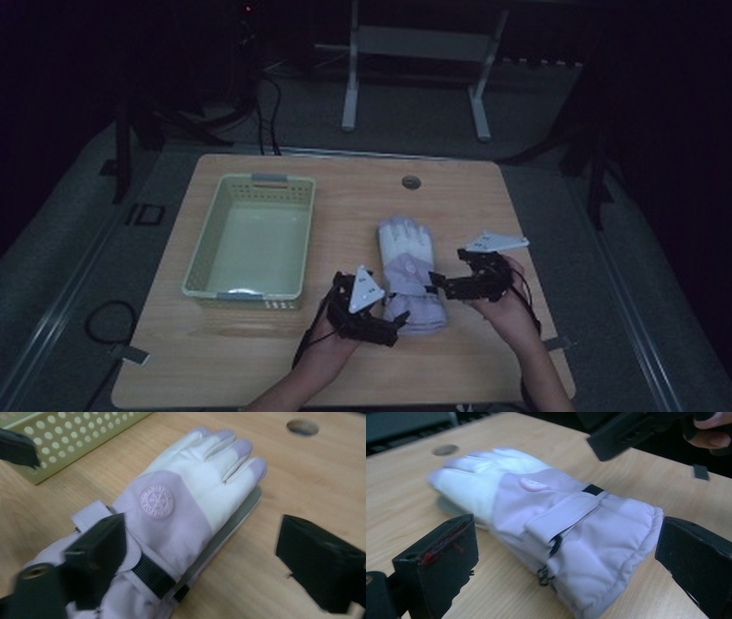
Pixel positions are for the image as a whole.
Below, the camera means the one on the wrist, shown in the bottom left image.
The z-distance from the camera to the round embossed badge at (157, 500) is 15.1 cm.
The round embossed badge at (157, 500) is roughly 2.7 cm across.
